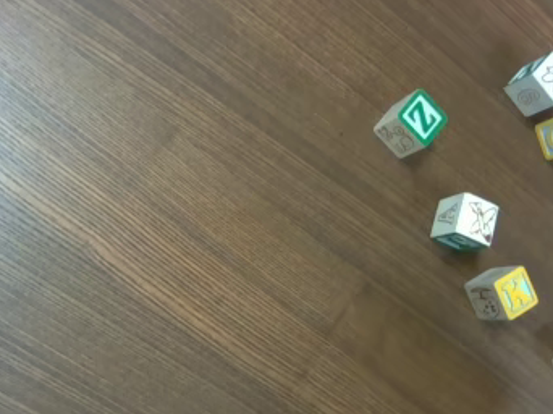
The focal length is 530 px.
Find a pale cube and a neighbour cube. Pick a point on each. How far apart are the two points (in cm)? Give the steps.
Pale cube: pixel (464, 215), depth ≈ 35.8 cm
Neighbour cube: pixel (544, 80), depth ≈ 38.5 cm
Difference across the image ≈ 12.7 cm
Depth difference = 38.5 - 35.8 = 2.7 cm
Distance = √(difference across the image² + depth difference²) = √(12.7² + 2.7²) = 13.0 cm
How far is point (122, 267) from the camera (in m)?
0.323
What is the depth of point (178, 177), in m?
0.337
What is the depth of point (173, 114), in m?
0.338
